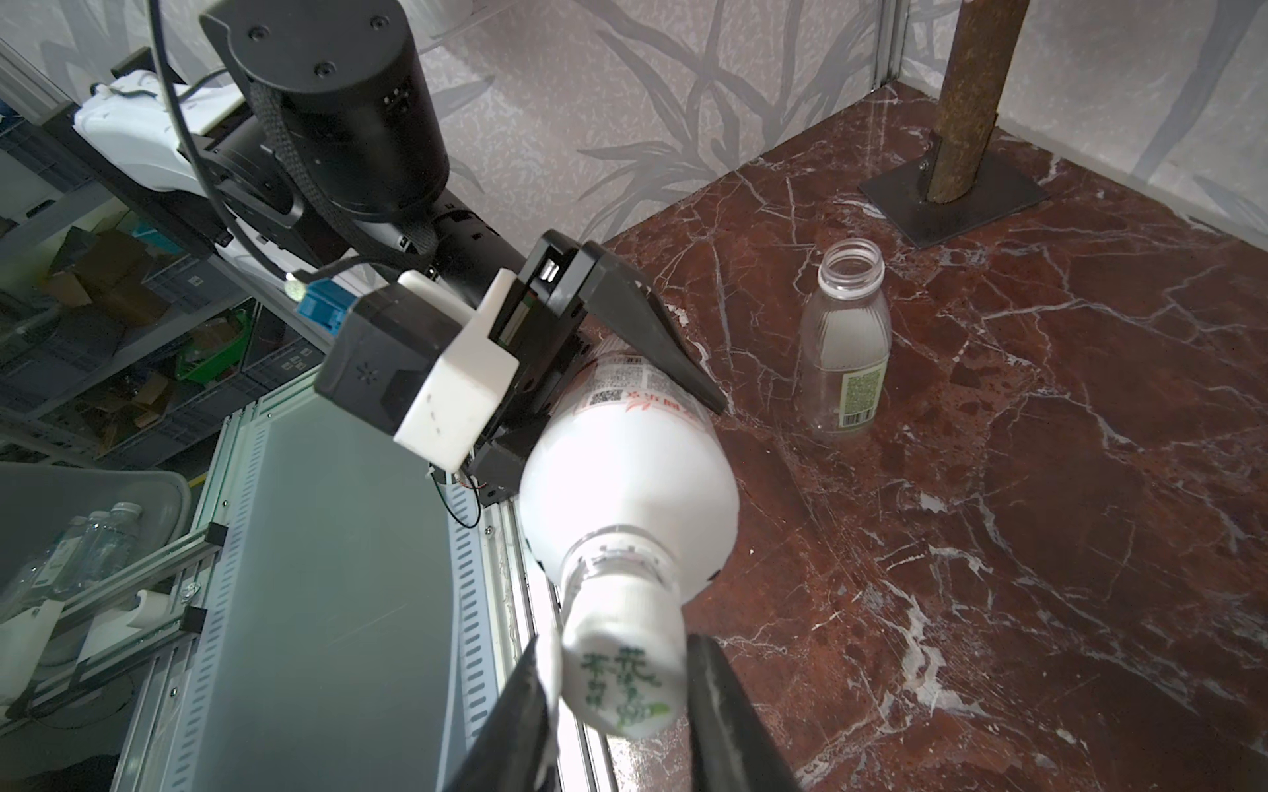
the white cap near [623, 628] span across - 2.3 cm
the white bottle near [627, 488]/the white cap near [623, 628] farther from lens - the white bottle
